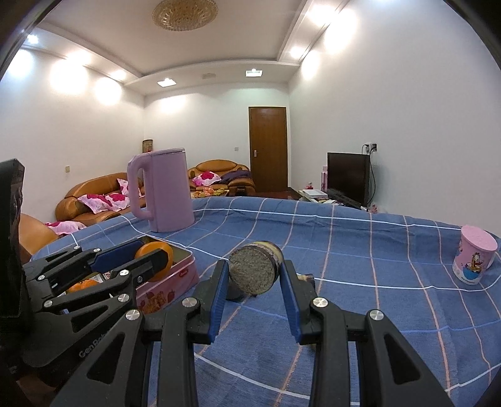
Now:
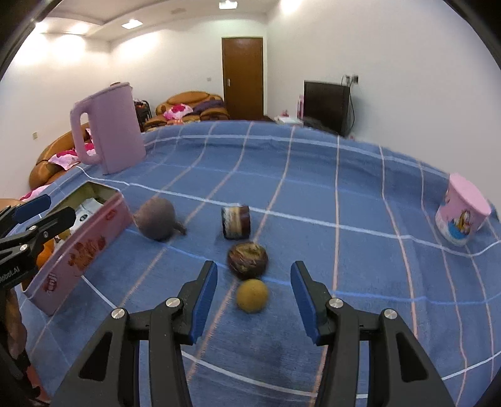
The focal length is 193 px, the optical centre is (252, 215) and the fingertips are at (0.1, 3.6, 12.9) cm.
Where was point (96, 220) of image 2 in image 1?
[170, 275]
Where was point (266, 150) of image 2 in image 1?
[311, 226]
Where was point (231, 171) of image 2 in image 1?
[283, 245]
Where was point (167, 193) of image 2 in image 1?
[230, 261]
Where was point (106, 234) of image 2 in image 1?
[176, 289]
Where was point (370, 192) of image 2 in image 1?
[398, 256]
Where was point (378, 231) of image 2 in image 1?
[407, 286]
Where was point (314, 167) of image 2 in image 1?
[352, 241]
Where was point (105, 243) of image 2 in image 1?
[174, 297]
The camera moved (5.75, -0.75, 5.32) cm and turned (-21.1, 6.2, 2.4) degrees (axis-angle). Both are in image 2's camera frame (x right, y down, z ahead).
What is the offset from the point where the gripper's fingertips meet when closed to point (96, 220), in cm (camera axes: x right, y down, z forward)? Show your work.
Match in image 1: (170, 275)
Lens distortion: too large to triangulate
Depth by eye ≈ 17.6 cm
Right of the camera ≈ -18.8 cm
Down from the camera ≈ 0.6 cm
From the fingertips = (right, down, depth) − fingertips = (-18.8, 0.6, 17.6) − (0.1, 3.6, 12.9) = (-18.9, -3.0, 4.7) cm
Would closing now pinch that exact spot? no
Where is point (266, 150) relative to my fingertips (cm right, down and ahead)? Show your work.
Match in image 1: (311, 226)
Lens distortion: too large to triangulate
Depth by eye ≈ 34.4 cm
Right of the camera ≈ 2.5 cm
Down from the camera ≈ -12.2 cm
From the fingertips = (right, down, depth) − fingertips = (2.5, -12.2, 34.4) − (0.1, 3.6, 12.9) = (2.4, -15.8, 21.5) cm
Would closing now pinch that exact spot? no
